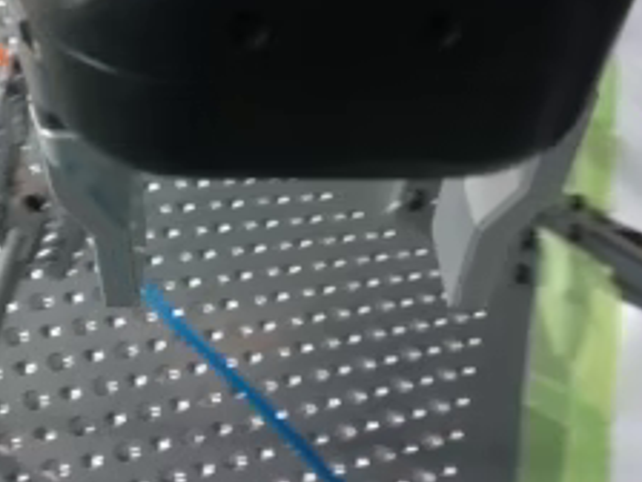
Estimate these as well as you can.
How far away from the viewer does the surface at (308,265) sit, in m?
0.429 metres
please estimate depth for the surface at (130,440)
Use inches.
12.9 inches
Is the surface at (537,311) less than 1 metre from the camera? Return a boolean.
True
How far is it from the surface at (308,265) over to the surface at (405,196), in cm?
8.7 centimetres
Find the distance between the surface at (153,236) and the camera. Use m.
0.394 metres
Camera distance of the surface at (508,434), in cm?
42.3 centimetres
